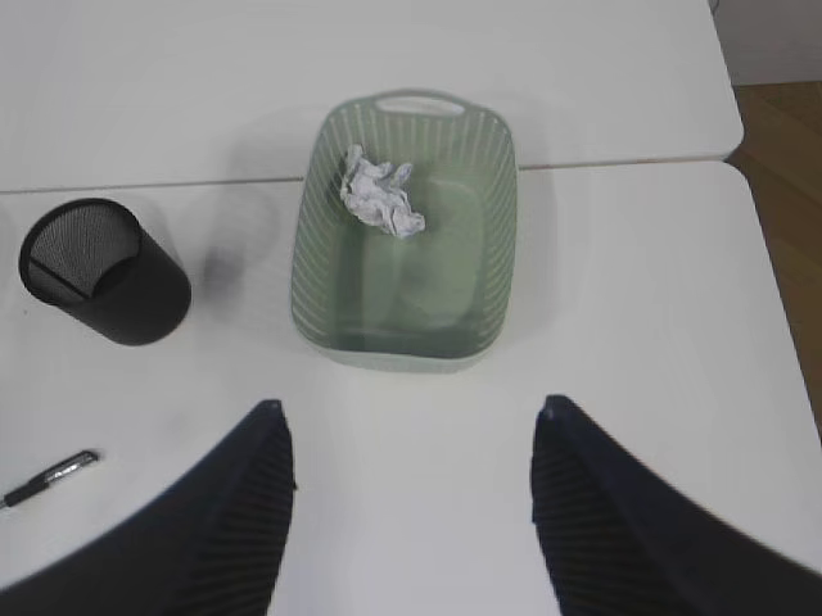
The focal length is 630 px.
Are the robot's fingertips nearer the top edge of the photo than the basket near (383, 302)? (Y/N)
N
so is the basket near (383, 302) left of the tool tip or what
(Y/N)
Y
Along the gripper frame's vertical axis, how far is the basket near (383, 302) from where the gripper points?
down by 15.7 centimetres
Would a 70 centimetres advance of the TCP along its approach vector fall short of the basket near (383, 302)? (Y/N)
N
